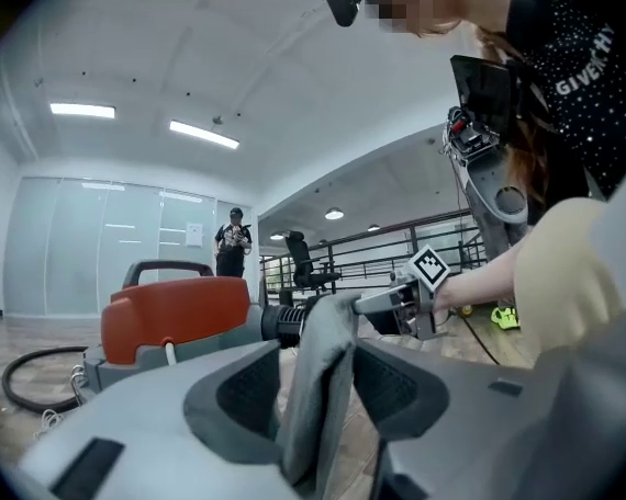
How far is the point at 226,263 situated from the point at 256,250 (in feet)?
5.878

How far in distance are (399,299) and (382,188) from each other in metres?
5.794

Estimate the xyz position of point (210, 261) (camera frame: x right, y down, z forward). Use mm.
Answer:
(-2183, 231, 3213)

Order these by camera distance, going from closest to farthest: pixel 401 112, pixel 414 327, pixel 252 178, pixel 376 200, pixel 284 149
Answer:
pixel 414 327 < pixel 401 112 < pixel 284 149 < pixel 252 178 < pixel 376 200

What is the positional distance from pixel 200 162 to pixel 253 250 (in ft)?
8.267

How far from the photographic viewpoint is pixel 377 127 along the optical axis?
2.185m

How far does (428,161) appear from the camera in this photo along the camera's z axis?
389.2 centimetres

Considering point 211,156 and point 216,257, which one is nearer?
point 216,257

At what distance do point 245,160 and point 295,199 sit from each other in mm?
2015

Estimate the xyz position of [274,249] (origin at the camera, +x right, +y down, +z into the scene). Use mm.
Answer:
(-1630, -28, 6840)

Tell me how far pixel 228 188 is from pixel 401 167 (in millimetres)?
4745

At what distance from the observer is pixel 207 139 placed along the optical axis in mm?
3198

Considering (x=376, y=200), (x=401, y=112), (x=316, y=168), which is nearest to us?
(x=401, y=112)

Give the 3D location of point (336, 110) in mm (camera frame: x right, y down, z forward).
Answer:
(443, -2741, 2690)

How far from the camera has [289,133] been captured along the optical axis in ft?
11.459

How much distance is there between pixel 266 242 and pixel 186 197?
3822 mm

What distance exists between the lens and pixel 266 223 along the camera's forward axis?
6.745 metres

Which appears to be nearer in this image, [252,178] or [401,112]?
[401,112]

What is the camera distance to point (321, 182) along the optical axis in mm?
3075

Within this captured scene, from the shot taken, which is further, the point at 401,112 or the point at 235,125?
the point at 235,125

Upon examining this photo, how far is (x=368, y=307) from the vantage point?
0.945ft

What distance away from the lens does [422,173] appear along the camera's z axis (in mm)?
4388

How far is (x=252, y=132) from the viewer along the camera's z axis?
3.283 meters
